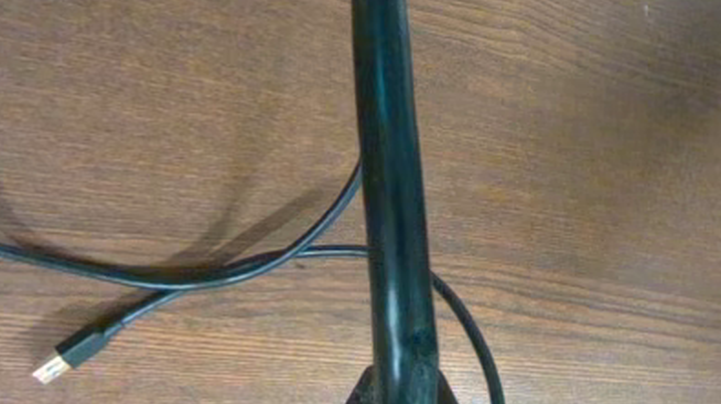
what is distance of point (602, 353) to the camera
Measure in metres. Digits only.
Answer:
0.364
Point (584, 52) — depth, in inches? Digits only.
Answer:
14.7
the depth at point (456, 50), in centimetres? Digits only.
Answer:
34.9
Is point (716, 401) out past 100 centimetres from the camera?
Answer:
Nope
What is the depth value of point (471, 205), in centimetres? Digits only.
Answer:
34.6
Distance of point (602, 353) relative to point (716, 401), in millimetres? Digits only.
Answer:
102
